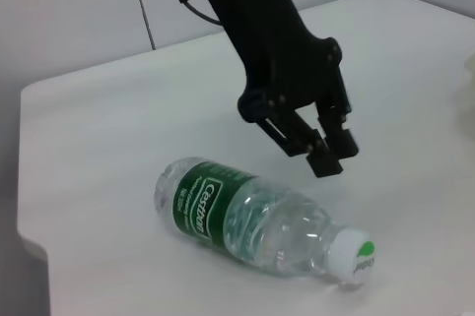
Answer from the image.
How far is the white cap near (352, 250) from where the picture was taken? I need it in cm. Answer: Approx. 37.4 centimetres.
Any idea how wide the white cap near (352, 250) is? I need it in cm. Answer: Approx. 3.1 centimetres.
